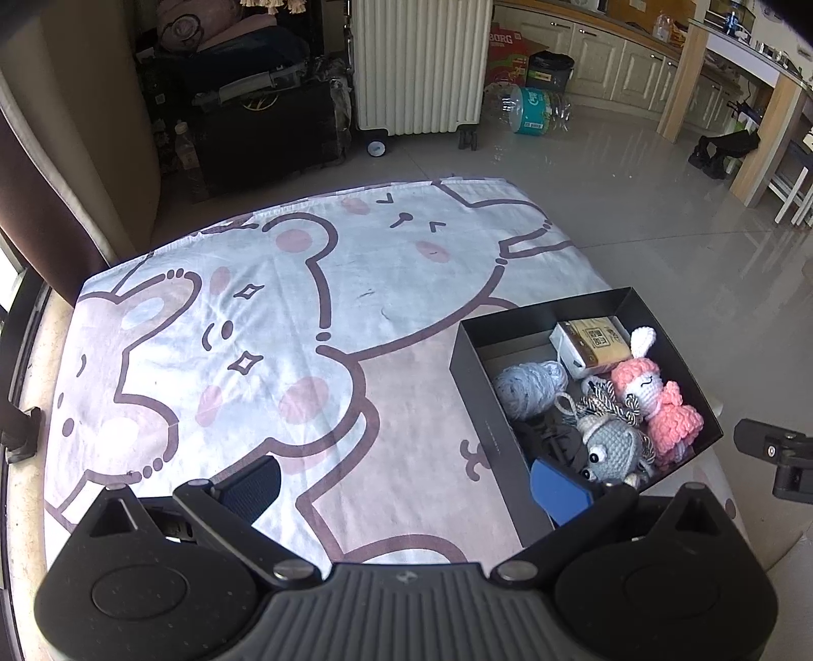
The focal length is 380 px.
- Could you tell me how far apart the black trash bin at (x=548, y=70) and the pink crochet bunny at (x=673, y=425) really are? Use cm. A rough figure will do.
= 139
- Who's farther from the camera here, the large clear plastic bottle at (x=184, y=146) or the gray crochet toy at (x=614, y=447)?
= large clear plastic bottle
